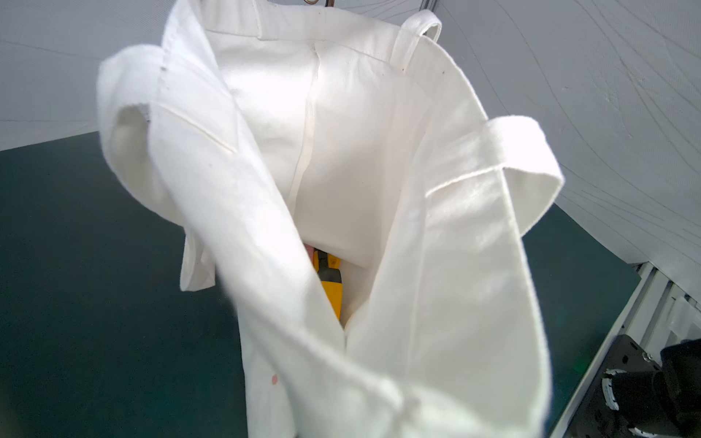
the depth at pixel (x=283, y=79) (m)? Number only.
0.204

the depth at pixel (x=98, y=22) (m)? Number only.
0.347

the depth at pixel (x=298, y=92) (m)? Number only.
0.216

